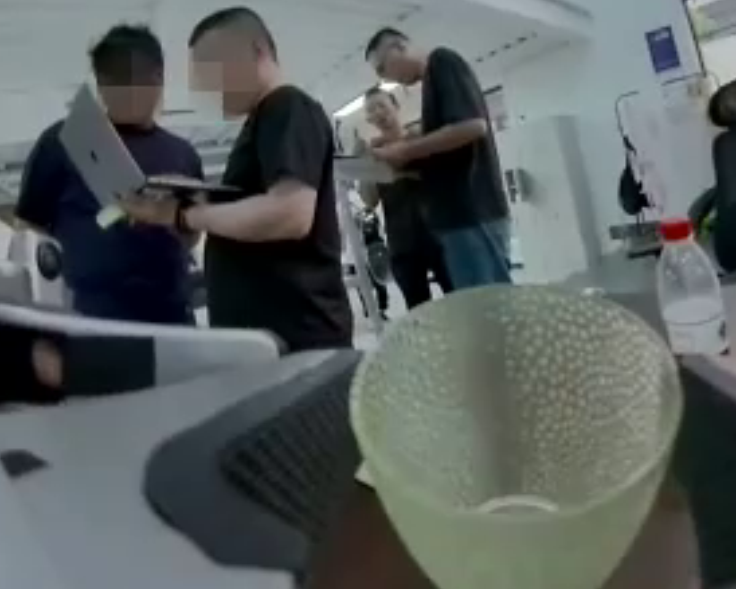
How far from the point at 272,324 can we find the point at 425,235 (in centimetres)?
105.2

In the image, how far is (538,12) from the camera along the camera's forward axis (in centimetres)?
261.7

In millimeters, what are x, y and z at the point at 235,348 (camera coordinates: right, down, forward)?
(-46, 19, 153)

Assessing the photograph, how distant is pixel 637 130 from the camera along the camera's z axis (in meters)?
2.88

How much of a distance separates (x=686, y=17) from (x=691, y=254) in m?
4.05

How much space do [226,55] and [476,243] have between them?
98.2 centimetres

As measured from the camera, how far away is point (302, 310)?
0.93m

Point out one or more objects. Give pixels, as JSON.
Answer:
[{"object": "cup", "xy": [517, 463]}]

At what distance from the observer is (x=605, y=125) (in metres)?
3.38

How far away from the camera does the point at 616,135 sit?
10.921ft

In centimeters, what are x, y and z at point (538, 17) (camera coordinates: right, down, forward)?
(130.8, -227.6, 262.3)

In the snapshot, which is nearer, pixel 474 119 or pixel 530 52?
pixel 474 119

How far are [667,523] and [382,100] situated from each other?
6.519 feet

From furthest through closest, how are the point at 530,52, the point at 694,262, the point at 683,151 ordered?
1. the point at 530,52
2. the point at 683,151
3. the point at 694,262

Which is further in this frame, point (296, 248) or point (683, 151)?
point (683, 151)

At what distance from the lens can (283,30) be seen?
295.9cm

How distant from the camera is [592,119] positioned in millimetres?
3481

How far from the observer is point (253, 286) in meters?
0.93
